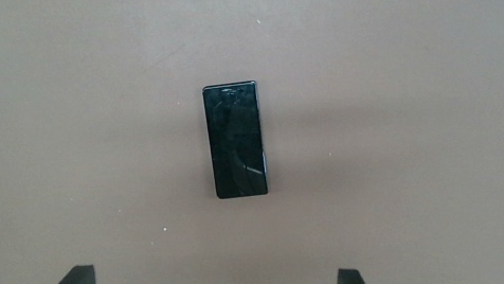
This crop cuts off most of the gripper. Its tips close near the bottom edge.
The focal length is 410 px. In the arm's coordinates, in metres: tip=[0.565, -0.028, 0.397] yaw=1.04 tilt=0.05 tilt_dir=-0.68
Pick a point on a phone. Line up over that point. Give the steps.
Phone: pixel (234, 139)
Going straight down, the gripper lands at: (238, 126)
Gap right in the picture ~ -0.006 m
Gap up in the picture ~ -0.017 m
Picture right, in the arm's axes = (cos(yaw), sin(yaw)) = (cos(1.04), sin(1.04)) = (0.506, 0.862)
Picture up, in the arm's axes = (-sin(yaw), cos(yaw)) = (-0.862, 0.506)
Move = gap right * picture right + gap up * picture up = -0.006 * (0.506, 0.862) + (-0.017) * (-0.862, 0.506) = (0.012, -0.014) m
Goal = tip + move = (0.565, -0.028) + (0.012, -0.014) = (0.577, -0.042) m
Distance to move = sqrt(0.012**2 + (-0.014)**2) = 0.018 m
Lined up before moving (within 0.02 m)? 0.018 < 0.02, so yes
